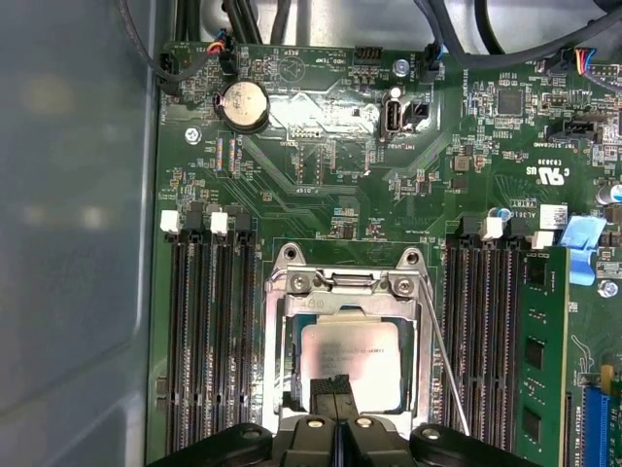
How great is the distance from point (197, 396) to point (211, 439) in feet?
0.26

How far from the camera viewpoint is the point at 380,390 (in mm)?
167

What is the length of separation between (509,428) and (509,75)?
0.16m

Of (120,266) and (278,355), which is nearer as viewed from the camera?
(120,266)

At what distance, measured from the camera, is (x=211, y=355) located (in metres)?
0.17

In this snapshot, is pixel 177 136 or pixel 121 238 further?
pixel 177 136

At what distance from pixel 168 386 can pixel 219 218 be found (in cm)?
7.9

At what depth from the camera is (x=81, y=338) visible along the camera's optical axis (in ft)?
0.41

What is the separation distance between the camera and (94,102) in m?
0.13

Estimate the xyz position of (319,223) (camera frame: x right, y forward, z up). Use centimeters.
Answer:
(0.5, 17.6, 0.6)

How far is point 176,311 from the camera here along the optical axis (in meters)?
0.17

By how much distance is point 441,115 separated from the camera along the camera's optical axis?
17.8cm

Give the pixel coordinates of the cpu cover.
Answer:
[289, 370]

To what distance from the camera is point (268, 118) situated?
6.95 inches

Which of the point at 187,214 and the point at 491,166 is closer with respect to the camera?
the point at 187,214

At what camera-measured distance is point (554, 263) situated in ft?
0.50

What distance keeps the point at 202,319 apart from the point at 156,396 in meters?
0.04

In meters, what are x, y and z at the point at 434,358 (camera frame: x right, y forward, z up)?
(0.057, 0.175, -0.055)
